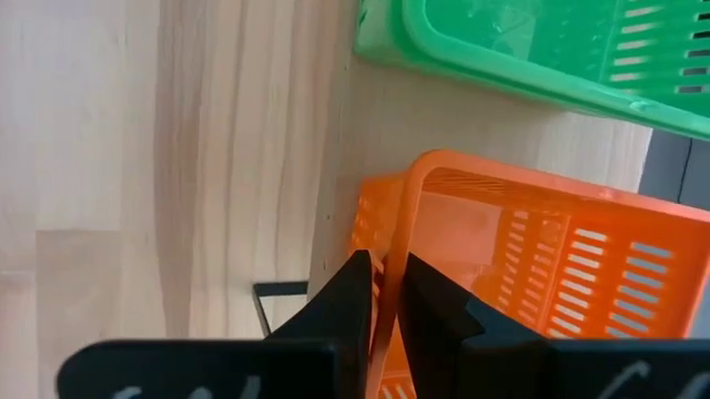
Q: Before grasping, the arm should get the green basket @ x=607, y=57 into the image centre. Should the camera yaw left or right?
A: Right.
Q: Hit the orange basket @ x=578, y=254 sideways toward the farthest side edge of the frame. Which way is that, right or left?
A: Left.
